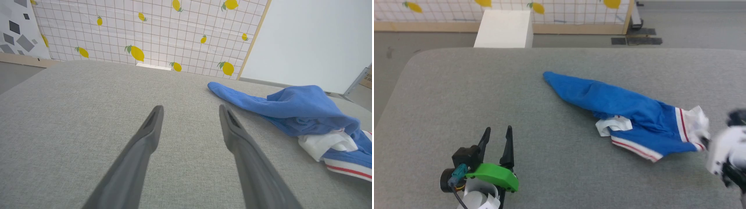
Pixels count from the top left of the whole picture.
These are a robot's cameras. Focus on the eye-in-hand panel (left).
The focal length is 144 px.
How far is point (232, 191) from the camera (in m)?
0.165
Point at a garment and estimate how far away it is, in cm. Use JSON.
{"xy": [290, 108], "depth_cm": 22.8}
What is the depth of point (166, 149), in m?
0.197
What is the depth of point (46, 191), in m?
0.141
